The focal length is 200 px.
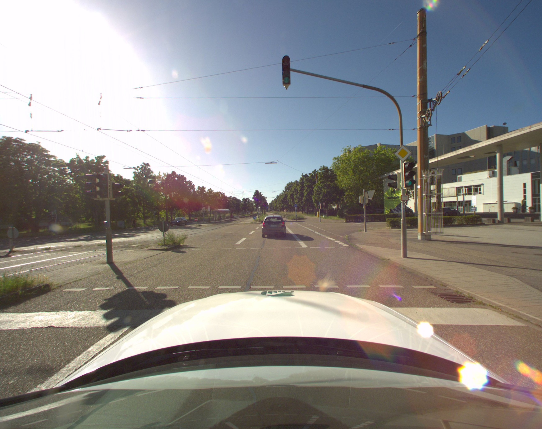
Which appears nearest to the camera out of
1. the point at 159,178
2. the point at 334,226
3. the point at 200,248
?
the point at 200,248

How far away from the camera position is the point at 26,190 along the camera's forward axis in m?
24.8

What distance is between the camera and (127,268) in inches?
253

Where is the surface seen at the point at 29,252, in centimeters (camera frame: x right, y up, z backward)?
(-1286, -204, -1061)

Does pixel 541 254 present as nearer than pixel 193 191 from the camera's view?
Yes

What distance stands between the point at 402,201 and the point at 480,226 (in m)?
19.0

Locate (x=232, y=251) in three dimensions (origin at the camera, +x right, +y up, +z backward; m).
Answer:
(-1.82, -1.64, -8.77)

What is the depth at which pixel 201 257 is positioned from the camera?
768cm

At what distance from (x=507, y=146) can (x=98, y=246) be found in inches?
1461

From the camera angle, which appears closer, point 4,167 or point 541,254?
point 541,254

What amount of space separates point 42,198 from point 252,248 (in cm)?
3579

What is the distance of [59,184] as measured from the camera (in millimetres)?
28155

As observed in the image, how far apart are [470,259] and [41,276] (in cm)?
1143

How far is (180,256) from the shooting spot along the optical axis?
8032 millimetres

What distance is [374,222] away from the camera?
28201 millimetres

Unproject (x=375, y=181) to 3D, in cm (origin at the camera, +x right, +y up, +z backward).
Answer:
(2234, 692, -4493)

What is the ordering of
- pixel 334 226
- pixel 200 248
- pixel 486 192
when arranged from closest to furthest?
pixel 200 248, pixel 334 226, pixel 486 192

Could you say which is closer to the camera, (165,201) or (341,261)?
(341,261)

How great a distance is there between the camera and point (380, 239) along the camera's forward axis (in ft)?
37.6

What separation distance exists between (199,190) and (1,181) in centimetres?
5559

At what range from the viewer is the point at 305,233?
16.6 m

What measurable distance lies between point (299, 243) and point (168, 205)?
53053 mm

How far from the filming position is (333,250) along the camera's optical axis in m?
8.71
